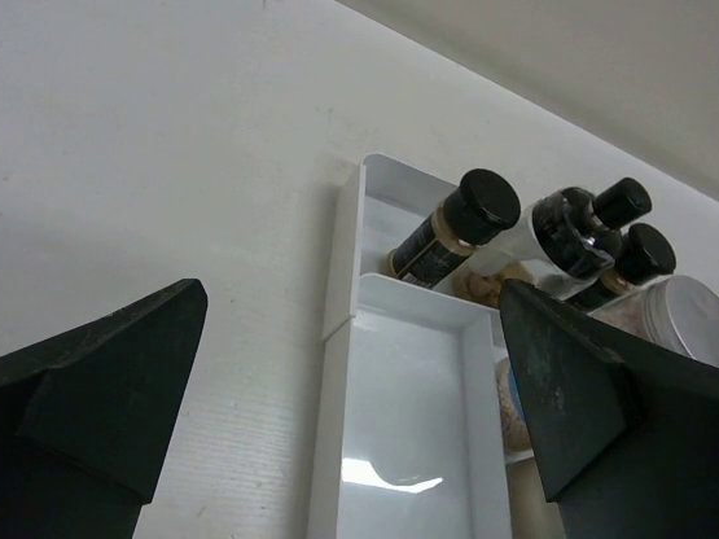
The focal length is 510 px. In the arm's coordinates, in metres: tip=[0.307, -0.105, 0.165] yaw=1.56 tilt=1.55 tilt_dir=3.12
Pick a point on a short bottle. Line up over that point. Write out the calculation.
Short bottle: at (481, 209)
Where the gripper would land: (214, 432)
Gap right in the image ≈ 0.099 m
Gap up in the image ≈ 0.105 m
Image right, in the arm's axes = (cos(yaw), sin(yaw)) = (cos(1.56), sin(1.56)) = (0.011, 1.000)
Image up, in the arm's axes = (-sin(yaw), cos(yaw)) = (-1.000, 0.011)
Move = gap right · image right + gap up · image up = 0.099 · (0.011, 1.000) + 0.105 · (-1.000, 0.011) = (-0.104, 0.100) m
Target = tip + move = (0.307, -0.105) + (-0.104, 0.100) = (0.203, -0.005) m
Distance to move = √((-0.104)² + 0.100²) = 0.144 m
Lined up to begin with (within 0.02 m)? 0.144 ≥ 0.02, so no
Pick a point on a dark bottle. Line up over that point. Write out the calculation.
Dark bottle: at (566, 240)
Where the gripper would land: (214, 432)
Gap right in the image ≈ 0.164 m
Gap up in the image ≈ 0.107 m
Image right, in the arm's axes = (cos(yaw), sin(yaw)) = (cos(1.56), sin(1.56)) = (0.011, 1.000)
Image up, in the arm's axes = (-sin(yaw), cos(yaw)) = (-1.000, 0.011)
Move = gap right · image right + gap up · image up = 0.164 · (0.011, 1.000) + 0.107 · (-1.000, 0.011) = (-0.105, 0.165) m
Target = tip + move = (0.307, -0.105) + (-0.105, 0.165) = (0.202, 0.060) m
Distance to move = √((-0.105)² + 0.165²) = 0.196 m
Lined up to begin with (within 0.02 m)? 0.196 ≥ 0.02, so no
